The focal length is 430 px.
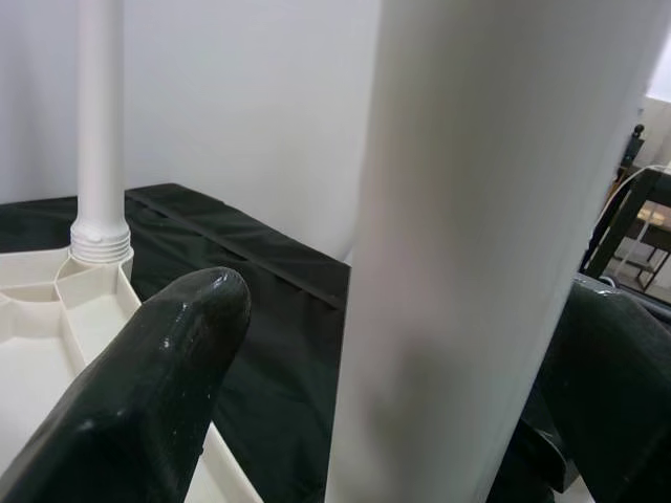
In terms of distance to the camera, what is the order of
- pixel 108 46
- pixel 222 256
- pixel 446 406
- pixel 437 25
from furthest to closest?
pixel 222 256, pixel 108 46, pixel 446 406, pixel 437 25

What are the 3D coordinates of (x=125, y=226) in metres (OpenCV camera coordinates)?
(-0.186, -0.021, 0.364)

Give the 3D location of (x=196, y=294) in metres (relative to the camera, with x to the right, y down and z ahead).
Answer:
(-0.026, 0.008, 0.077)

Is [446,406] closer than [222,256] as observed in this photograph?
Yes

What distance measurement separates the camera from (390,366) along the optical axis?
0.067 metres

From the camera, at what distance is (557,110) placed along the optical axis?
0.051 metres

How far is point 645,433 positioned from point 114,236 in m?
0.375

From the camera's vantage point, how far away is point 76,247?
34.1 cm

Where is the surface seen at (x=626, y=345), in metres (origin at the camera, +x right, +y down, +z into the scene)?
(0.045, 0.015, 0.066)

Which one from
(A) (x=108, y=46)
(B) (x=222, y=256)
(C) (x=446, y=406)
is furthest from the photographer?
(B) (x=222, y=256)

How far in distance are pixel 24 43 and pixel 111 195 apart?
24.6 centimetres

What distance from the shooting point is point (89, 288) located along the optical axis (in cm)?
34.6

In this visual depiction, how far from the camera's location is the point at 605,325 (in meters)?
0.070

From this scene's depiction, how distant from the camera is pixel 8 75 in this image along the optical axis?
440mm

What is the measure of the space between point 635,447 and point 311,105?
0.808 metres

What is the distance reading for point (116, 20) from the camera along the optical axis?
29.9cm

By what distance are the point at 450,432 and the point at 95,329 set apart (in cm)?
33.5

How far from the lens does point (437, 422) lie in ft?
0.229

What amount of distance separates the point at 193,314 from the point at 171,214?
1.788 ft

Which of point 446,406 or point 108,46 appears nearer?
point 446,406

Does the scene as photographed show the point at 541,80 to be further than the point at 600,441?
No

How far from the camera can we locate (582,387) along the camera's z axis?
73 mm

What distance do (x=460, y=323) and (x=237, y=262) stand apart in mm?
453
